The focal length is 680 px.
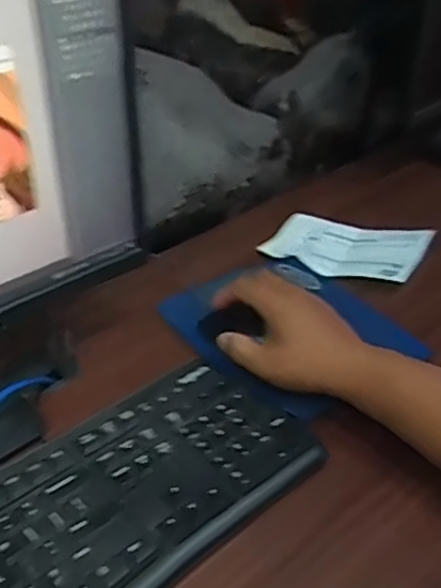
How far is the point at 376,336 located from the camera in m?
0.673

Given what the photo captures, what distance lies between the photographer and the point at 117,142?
550mm

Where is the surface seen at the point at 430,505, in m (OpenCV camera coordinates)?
(0.150, 0.151, 0.486)

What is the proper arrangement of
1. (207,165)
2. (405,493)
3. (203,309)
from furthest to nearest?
(207,165), (203,309), (405,493)

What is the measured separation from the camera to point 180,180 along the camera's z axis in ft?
2.652

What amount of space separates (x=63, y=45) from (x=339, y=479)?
36.8 cm

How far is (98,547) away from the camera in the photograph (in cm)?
42.6

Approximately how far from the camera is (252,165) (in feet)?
2.891

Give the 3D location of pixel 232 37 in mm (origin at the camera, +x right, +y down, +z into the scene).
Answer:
(11, -268, 738)

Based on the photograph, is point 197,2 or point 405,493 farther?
point 197,2

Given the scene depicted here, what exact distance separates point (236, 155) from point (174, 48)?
0.179 m

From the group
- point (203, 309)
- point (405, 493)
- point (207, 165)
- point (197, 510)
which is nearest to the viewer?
point (197, 510)

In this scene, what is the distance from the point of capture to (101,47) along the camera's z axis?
50.5 centimetres

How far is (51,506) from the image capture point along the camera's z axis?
45.2 centimetres

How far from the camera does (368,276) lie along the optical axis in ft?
2.338

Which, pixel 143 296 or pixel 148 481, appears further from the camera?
pixel 143 296

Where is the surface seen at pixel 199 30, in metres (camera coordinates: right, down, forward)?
(-0.022, -0.263, 0.700)

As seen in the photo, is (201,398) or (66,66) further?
(201,398)

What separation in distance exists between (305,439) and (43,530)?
0.204m

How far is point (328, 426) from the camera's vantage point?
53.8 centimetres

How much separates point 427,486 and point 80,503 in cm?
25.3

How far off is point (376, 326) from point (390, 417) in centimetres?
16.1
